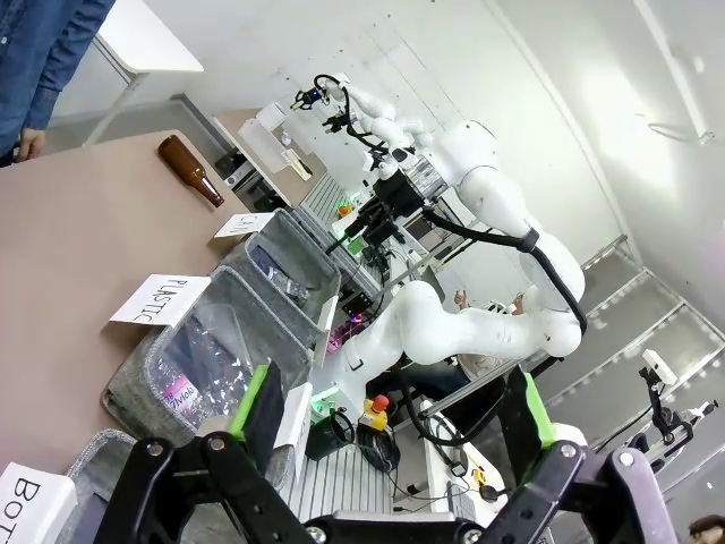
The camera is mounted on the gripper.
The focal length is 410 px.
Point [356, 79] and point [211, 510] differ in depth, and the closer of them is point [211, 510].
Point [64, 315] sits 1.3 ft from the camera.
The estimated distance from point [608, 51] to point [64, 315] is 9.1 ft.
